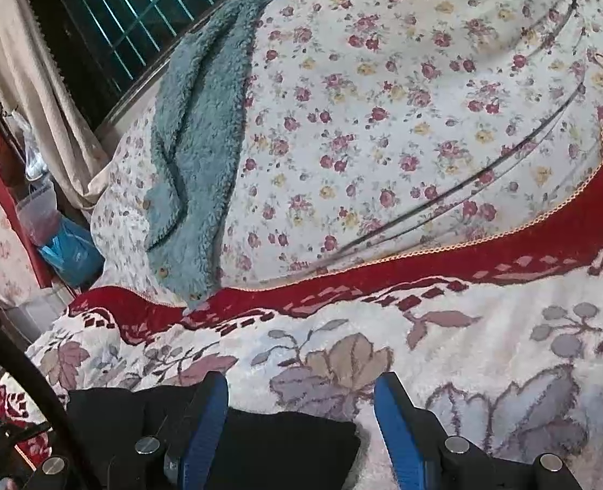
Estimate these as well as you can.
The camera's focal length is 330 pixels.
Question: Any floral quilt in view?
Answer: Yes

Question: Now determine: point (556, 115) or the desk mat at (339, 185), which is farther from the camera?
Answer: Not in frame

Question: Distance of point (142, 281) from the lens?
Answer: 32.7 inches

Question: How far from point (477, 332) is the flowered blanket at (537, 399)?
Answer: 3.6 inches

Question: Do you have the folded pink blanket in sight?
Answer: No

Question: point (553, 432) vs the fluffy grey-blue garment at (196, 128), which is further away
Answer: The fluffy grey-blue garment at (196, 128)

